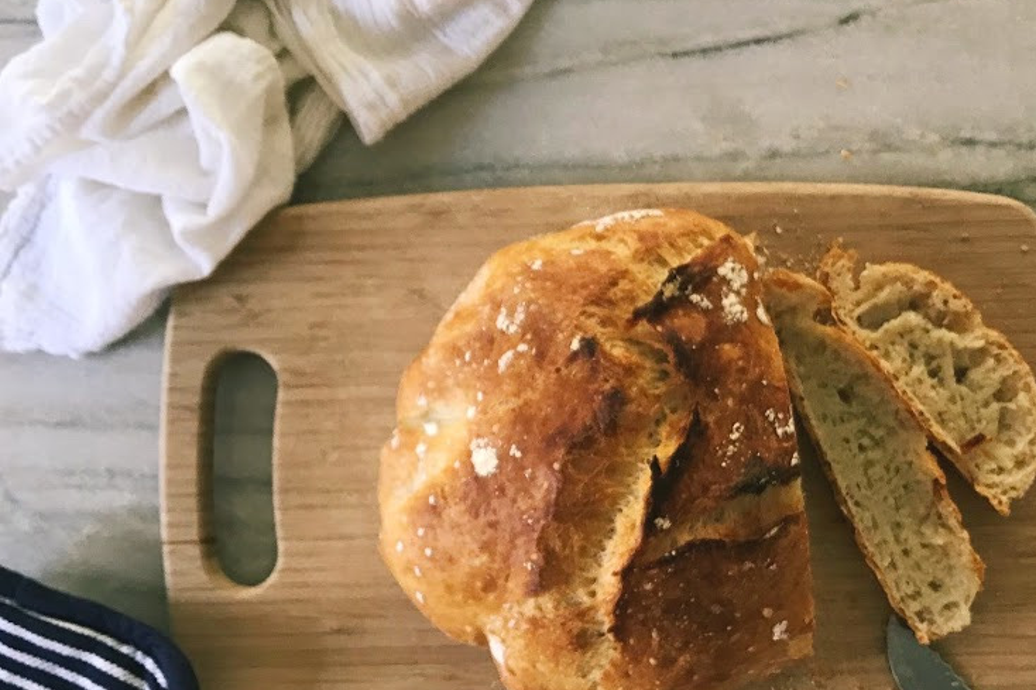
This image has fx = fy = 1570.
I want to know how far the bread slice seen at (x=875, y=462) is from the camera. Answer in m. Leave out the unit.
0.636
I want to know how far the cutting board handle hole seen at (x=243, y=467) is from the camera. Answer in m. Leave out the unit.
0.667
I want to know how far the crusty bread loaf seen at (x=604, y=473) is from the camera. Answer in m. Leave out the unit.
0.558
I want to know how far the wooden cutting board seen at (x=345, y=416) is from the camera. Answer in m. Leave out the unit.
0.652
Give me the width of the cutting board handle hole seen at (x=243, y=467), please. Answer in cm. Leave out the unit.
2.5
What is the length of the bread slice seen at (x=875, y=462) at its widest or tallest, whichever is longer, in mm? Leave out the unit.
162
